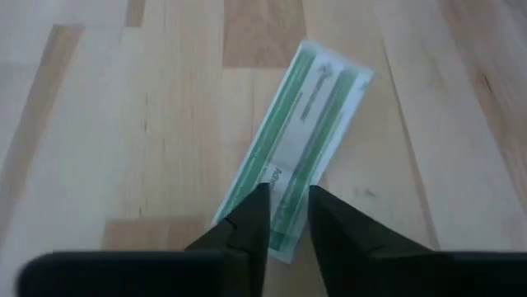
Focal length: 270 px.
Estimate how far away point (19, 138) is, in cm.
7.8
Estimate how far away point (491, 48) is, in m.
0.112
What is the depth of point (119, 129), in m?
0.082
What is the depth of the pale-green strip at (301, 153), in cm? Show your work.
True span ≈ 2.5 cm
Edges: (258, 132), (326, 166)
Span in pixels = √((326 - 258)² + (166 - 132)²) = 76 px
Depth = focal length · true span / span in pixels = 270 · 2.5 / 76 = 8.9 cm
